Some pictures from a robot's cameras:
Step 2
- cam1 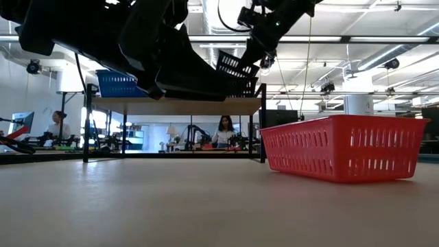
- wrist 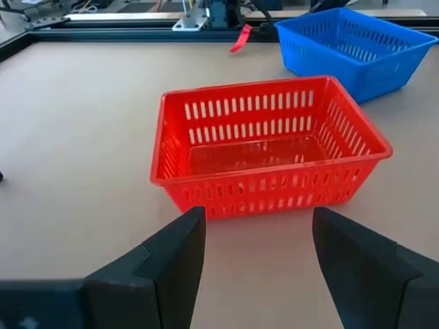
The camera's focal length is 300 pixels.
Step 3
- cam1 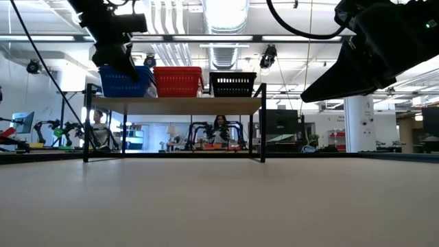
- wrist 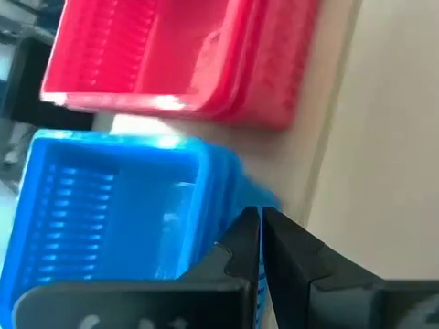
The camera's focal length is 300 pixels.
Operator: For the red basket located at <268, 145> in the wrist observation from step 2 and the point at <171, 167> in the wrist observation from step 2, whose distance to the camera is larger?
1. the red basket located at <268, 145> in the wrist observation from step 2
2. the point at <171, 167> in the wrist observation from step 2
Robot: 1
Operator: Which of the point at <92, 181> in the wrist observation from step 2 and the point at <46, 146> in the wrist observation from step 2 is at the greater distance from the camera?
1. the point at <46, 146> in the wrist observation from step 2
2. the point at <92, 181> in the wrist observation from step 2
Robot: 1
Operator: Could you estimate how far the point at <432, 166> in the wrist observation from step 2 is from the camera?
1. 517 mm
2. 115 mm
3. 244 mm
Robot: 3
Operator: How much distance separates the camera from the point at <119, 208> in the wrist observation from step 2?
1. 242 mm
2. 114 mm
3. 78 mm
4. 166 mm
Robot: 1
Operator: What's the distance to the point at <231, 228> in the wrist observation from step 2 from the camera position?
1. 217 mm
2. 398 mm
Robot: 1
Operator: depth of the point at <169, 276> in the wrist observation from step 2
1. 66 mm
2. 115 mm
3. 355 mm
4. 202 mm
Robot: 1
